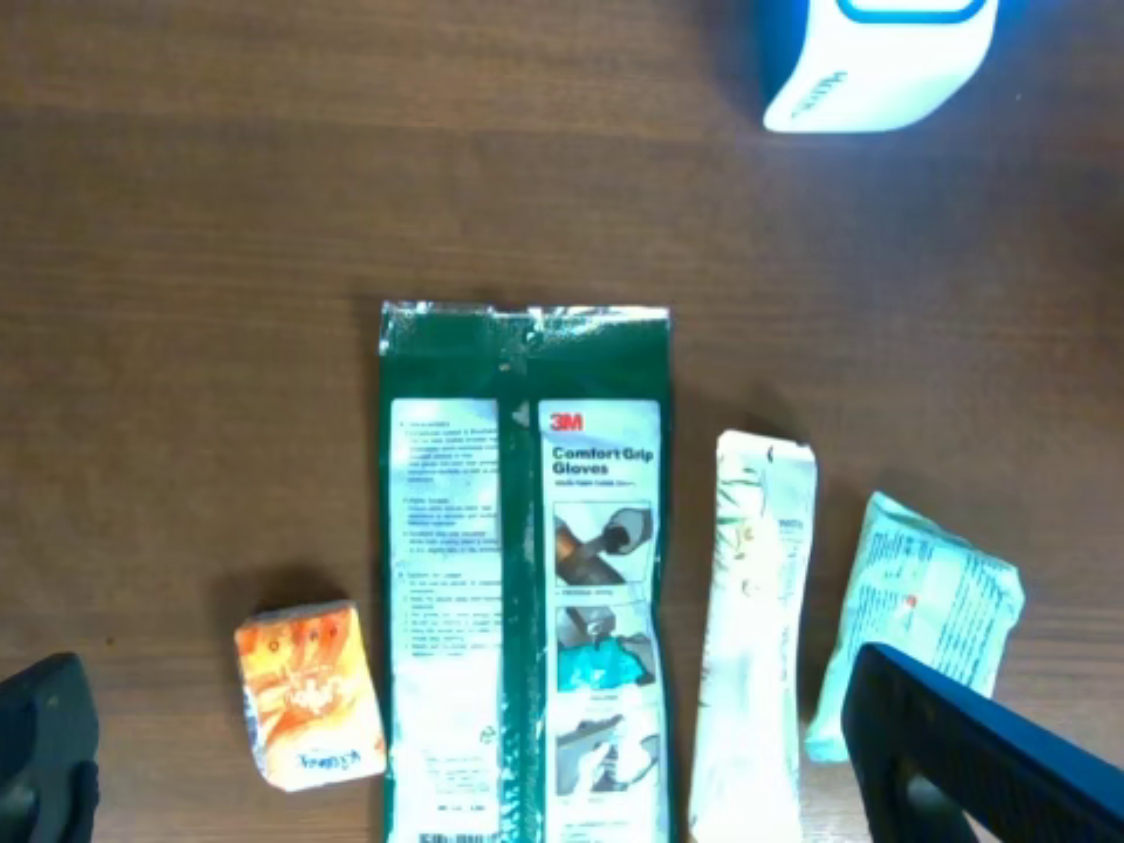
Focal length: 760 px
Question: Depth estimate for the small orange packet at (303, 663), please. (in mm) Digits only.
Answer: 327

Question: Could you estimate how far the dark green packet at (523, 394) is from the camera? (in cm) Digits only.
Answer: 36.5

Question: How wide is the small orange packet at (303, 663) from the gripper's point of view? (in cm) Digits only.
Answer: 5.5

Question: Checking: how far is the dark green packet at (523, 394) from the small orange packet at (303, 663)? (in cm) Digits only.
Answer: 15.7

